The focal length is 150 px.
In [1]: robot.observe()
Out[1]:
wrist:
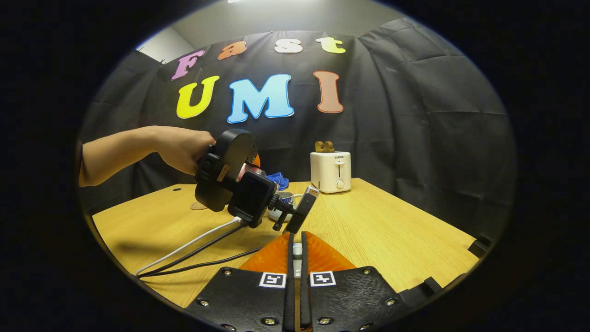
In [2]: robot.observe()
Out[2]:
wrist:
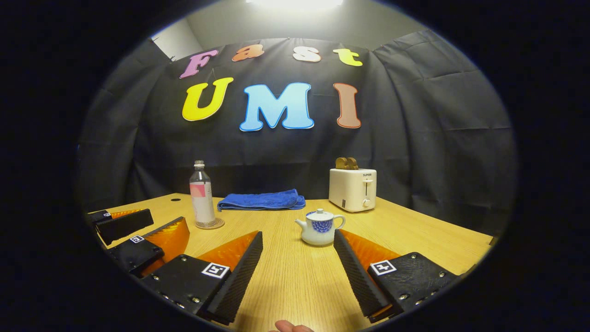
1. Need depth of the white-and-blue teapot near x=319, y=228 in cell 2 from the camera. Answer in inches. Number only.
10.6
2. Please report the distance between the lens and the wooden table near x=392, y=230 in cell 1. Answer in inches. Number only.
8.8
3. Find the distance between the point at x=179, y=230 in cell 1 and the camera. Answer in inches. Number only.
9.6
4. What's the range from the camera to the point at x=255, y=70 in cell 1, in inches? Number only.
26.2
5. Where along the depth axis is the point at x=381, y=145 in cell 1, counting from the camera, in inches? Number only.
26.2
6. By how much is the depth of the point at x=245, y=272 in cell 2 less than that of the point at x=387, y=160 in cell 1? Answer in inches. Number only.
22.6
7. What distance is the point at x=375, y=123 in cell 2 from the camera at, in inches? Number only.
27.9
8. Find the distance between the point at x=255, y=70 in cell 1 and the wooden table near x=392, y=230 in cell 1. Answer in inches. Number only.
40.0
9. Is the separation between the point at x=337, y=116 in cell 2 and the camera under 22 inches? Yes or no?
no
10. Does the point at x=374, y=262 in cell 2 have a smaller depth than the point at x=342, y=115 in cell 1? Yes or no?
yes
